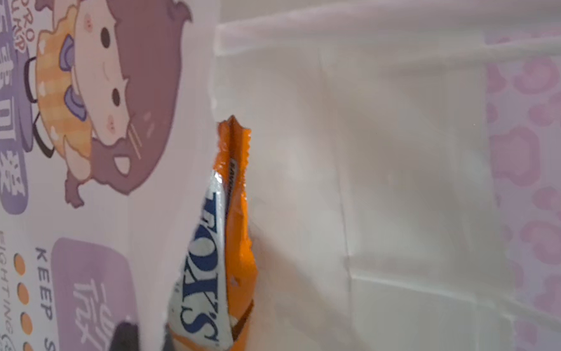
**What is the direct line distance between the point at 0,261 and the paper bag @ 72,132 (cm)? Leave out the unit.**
9.7

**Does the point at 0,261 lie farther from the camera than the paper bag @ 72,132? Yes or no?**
Yes.

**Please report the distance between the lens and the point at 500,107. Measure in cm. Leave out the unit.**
88.6

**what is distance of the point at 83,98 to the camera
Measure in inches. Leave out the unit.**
4.0

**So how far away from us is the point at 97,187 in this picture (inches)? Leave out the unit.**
4.0

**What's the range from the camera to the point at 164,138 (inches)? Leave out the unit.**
3.3

